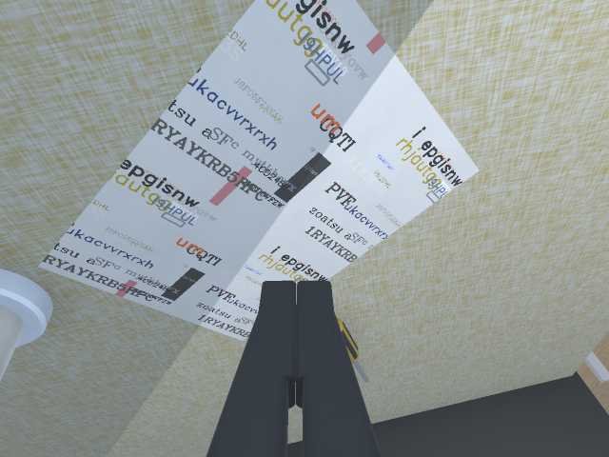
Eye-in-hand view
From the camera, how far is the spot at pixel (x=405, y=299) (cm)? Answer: 41.2 centimetres
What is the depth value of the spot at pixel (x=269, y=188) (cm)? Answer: 27.8 centimetres
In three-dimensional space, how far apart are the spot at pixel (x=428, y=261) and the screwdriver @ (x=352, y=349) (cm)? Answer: 13.9 centimetres
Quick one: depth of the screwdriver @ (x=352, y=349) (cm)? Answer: 42.6 centimetres
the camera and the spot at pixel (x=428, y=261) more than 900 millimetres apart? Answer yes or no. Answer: No
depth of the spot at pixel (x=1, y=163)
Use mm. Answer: 231 millimetres
